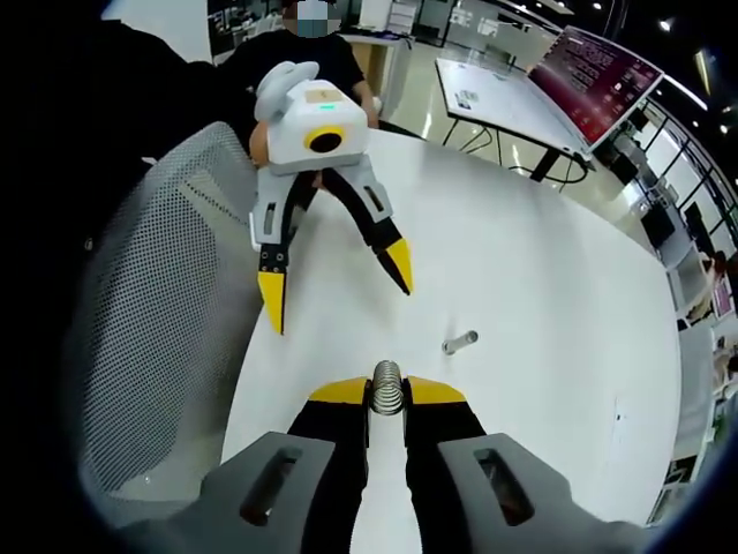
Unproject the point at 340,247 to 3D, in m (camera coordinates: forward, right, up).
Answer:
(0.297, -0.047, 0.030)

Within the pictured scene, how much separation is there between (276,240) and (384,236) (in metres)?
0.090

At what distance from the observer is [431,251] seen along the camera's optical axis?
0.310 metres

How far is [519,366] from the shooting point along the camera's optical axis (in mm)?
247

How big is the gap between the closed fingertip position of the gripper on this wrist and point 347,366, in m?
0.116

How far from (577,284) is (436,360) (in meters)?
0.301

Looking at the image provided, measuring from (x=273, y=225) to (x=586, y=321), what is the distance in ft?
1.486

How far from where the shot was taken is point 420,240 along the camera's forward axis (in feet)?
1.036

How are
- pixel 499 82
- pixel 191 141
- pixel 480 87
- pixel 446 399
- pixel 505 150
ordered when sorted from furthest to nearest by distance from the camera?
pixel 505 150 > pixel 499 82 > pixel 480 87 > pixel 191 141 > pixel 446 399

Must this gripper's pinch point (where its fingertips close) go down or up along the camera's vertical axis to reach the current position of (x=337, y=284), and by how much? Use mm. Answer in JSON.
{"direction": "up", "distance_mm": 48}

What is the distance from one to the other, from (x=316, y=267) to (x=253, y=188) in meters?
0.120

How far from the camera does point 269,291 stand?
17.0cm

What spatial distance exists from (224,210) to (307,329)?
0.158 m

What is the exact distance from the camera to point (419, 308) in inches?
10.65

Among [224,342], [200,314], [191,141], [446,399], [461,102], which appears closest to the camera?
[446,399]

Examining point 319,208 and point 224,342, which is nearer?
point 224,342

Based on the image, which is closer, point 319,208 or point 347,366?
point 347,366

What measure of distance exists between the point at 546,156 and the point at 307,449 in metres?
0.714

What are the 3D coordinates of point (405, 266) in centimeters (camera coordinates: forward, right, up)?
(21.1, 2.3, 0.5)

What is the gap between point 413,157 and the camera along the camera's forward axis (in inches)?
15.96

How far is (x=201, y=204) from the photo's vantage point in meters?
0.187

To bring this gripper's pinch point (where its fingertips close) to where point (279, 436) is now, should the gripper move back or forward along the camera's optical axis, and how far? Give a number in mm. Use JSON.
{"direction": "back", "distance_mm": 71}

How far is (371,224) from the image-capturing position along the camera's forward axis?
0.206 meters

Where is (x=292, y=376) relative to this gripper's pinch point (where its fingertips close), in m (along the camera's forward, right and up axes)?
(0.093, -0.091, -0.043)

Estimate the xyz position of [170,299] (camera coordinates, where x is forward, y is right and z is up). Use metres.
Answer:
(0.167, -0.197, -0.026)

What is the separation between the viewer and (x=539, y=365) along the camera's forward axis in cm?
24.9

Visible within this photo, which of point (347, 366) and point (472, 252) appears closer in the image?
point (347, 366)
